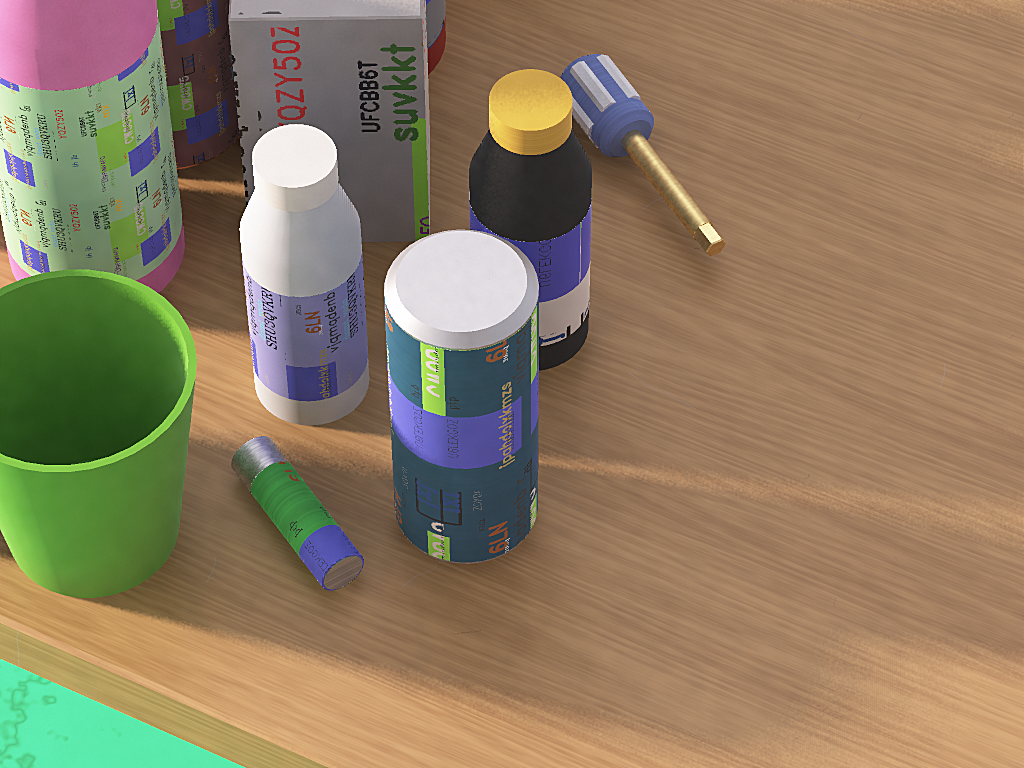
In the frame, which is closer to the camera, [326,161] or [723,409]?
[326,161]

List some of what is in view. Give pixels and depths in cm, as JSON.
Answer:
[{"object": "cup", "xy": [85, 406], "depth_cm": 127.6}, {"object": "bottle", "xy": [539, 200], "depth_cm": 125.2}]

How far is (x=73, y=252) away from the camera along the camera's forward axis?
1.313 meters

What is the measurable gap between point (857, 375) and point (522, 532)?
15.2cm

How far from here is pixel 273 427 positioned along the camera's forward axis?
130.9 centimetres

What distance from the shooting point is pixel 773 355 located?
4.364 ft

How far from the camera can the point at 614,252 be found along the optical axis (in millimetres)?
1362

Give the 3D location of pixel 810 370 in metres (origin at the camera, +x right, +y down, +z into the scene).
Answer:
(0.114, -0.005, 1.325)

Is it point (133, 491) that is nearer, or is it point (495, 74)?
point (133, 491)

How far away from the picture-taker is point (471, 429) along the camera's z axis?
1202 mm

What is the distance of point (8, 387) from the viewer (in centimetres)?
125.2

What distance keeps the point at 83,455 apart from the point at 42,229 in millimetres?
88

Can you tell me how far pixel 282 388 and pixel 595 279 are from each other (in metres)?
0.139

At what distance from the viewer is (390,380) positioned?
47.65 inches

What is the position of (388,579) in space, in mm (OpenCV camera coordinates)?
(-45, 72, 1266)

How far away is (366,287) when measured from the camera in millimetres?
1352

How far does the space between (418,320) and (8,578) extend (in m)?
0.204
